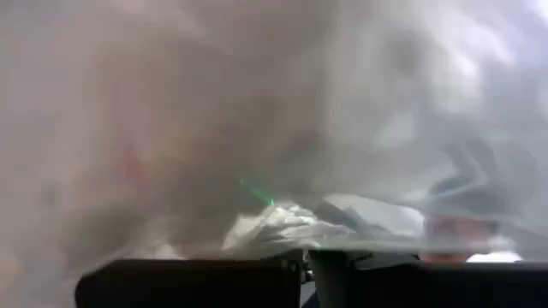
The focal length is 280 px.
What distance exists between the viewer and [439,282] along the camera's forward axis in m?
0.035

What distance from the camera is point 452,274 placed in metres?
0.035

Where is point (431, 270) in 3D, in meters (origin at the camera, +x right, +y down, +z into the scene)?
(0.020, 0.014, 0.034)

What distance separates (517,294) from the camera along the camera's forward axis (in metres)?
0.035

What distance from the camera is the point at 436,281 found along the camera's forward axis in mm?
35

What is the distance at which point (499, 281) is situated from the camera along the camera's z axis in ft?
0.114

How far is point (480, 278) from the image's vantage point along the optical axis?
0.114ft

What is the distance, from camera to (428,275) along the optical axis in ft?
0.113

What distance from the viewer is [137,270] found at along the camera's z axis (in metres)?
0.034

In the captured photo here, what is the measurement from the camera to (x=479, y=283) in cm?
3.5
